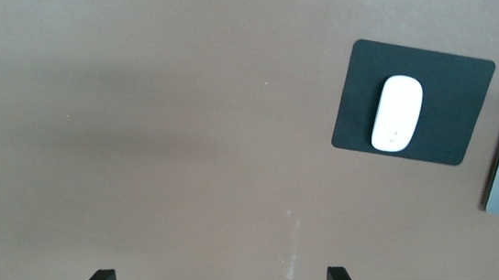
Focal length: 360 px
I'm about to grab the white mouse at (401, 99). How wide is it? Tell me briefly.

The real-world width of the white mouse at (401, 99) is close to 60 millimeters.

